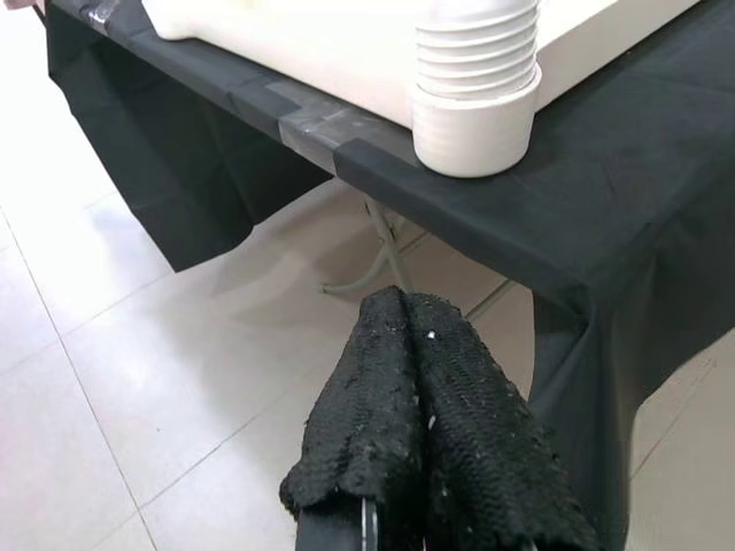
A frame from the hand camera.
[request] Out of the spot at pixel [102, 499] and the spot at pixel [463, 343], which is closer in?
[reply] the spot at pixel [463, 343]
[request] Is the spot at pixel [51, 499] farther from the camera than the spot at pixel [480, 214], or is it the other way around?
[reply] the spot at pixel [51, 499]
[request] Along the viewing direction, how far away is the spot at pixel [405, 192]?
[reply] 10.1 inches
[request] Distance from camera: which is greater, the spot at pixel [432, 465] or the spot at pixel [187, 54]?
[reply] the spot at pixel [187, 54]
[request] what is distance between the spot at pixel [463, 343] and the spot at pixel [480, 214]
[reply] 6.5 inches
